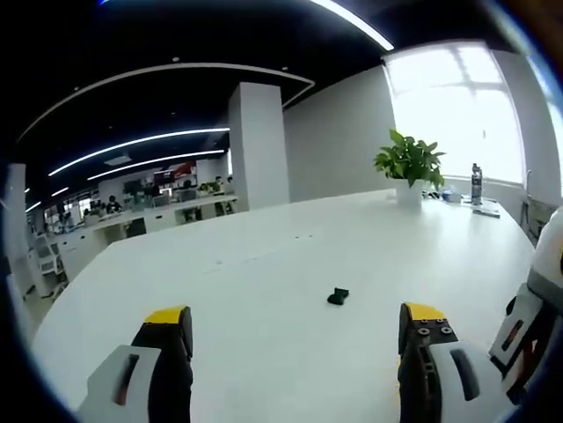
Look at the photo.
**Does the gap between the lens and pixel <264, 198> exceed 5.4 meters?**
No

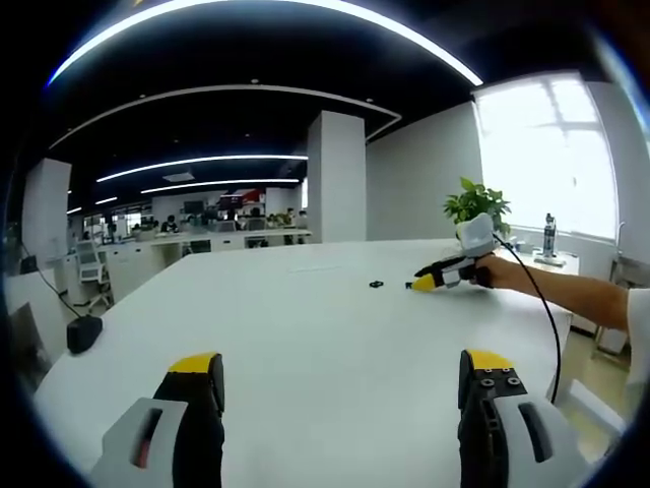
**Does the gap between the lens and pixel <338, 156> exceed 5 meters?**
No

